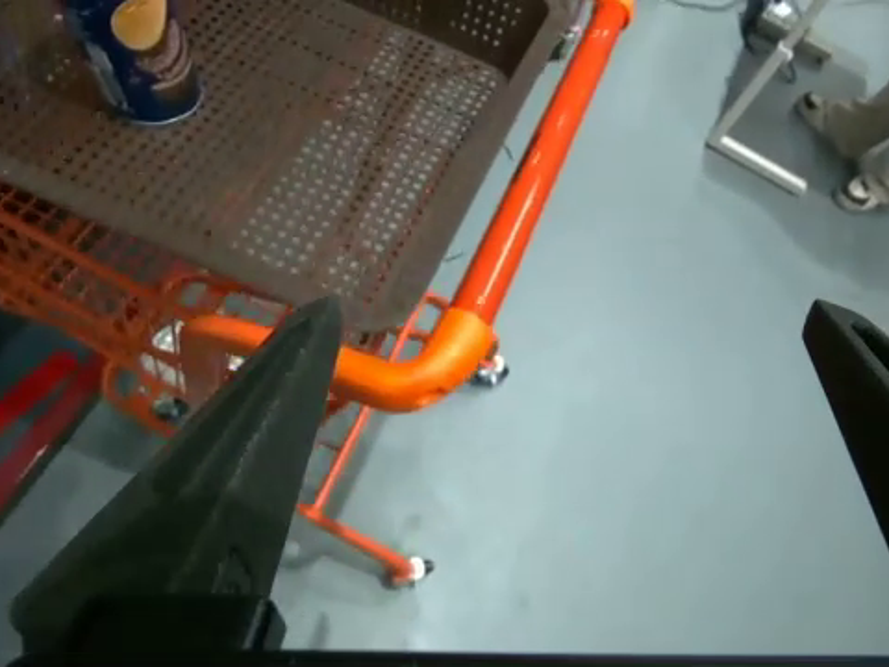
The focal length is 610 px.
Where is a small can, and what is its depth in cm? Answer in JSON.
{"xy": [132, 36], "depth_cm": 38.1}
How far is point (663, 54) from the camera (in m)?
2.01
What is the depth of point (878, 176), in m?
1.90
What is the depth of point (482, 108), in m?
0.54
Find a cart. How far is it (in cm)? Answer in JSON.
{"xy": [152, 238], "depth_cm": 34.3}
